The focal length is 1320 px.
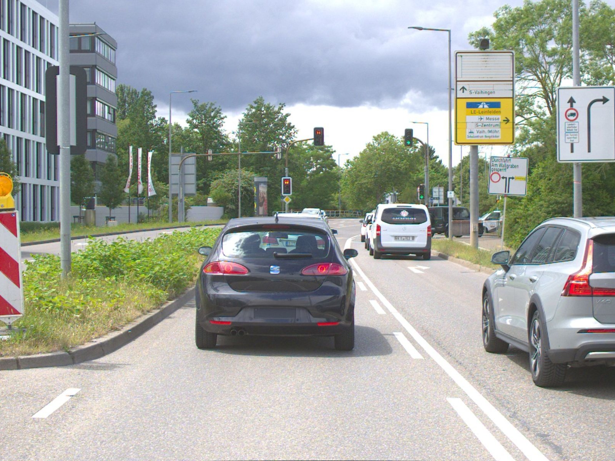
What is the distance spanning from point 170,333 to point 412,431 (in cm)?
733

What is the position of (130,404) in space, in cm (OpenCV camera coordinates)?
(-138, 136, 1032)

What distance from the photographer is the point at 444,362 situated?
1348cm

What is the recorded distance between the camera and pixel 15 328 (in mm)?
13658

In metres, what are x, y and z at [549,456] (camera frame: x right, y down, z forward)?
(1.52, 1.41, 8.26)

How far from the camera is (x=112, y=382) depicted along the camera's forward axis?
11491 mm

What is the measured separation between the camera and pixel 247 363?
13230 millimetres

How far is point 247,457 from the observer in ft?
27.0

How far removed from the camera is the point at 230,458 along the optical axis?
26.4 ft

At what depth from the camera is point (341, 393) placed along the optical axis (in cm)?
1108

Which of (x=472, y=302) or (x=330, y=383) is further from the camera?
(x=472, y=302)

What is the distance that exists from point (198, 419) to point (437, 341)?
6574 millimetres

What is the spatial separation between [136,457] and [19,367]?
13.9 ft

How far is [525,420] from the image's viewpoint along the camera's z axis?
32.2ft

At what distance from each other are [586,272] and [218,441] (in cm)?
365

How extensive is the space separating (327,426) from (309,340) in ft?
13.8

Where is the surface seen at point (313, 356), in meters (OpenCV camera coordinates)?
(0.07, 1.33, 13.99)

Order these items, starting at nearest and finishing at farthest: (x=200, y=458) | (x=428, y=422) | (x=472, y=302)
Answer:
1. (x=200, y=458)
2. (x=428, y=422)
3. (x=472, y=302)

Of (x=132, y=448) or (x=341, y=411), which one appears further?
(x=341, y=411)

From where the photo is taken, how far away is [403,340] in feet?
51.5

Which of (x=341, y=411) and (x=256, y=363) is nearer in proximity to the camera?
(x=341, y=411)

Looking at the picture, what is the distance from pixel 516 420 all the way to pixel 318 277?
13.2ft

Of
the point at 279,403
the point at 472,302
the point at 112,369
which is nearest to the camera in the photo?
the point at 279,403
